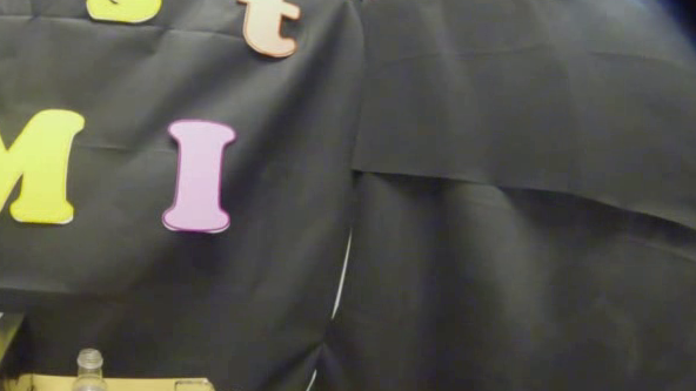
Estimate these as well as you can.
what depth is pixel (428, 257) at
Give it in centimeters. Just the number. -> 84
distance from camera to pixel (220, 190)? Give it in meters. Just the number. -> 0.86
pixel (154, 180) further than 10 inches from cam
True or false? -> True.
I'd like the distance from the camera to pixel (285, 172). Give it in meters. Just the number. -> 0.99
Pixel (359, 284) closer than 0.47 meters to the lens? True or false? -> False.
